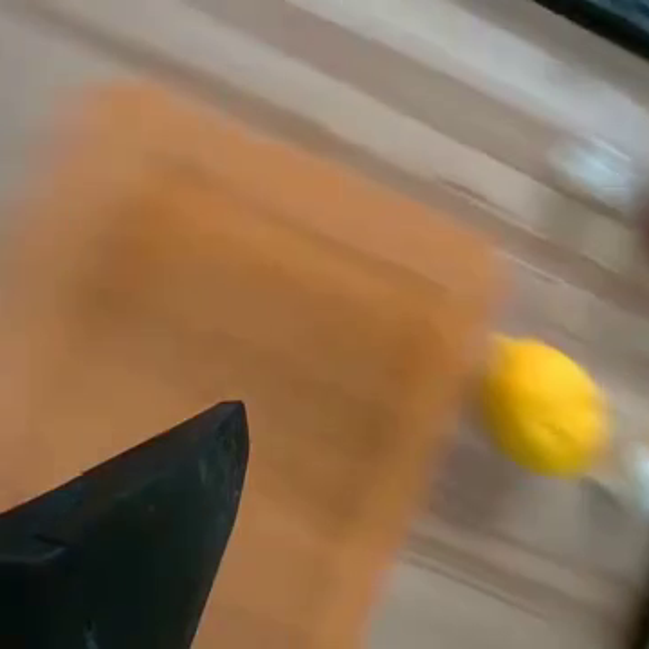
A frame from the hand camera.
Q: How far is the yellow lemon near (547, 415) from the end effector fingertips?
A: 6.6 in
